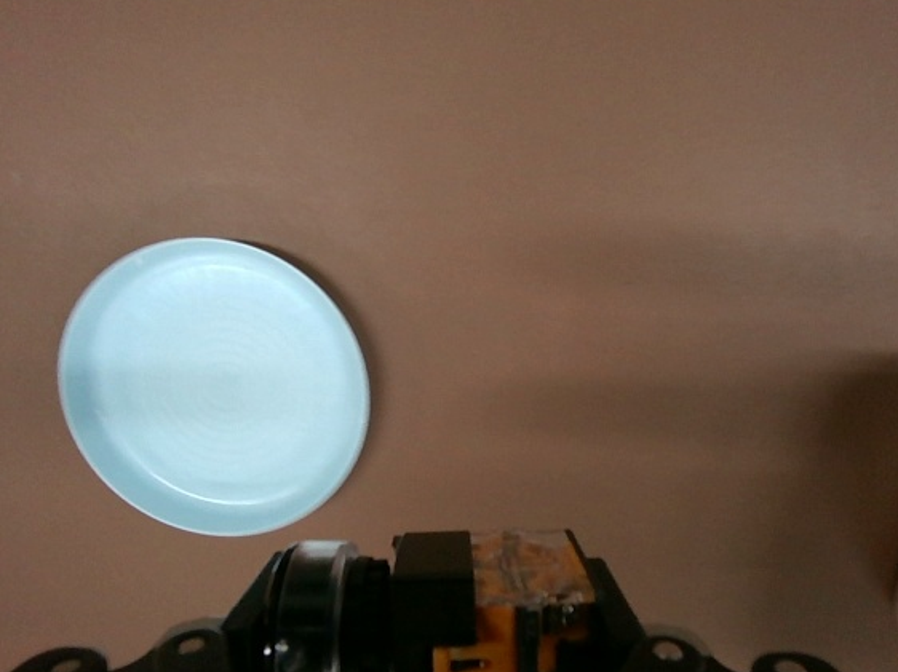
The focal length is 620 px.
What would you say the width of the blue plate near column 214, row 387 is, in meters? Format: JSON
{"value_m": 0.185}
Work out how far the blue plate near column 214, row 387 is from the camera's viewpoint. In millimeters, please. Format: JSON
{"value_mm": 382}
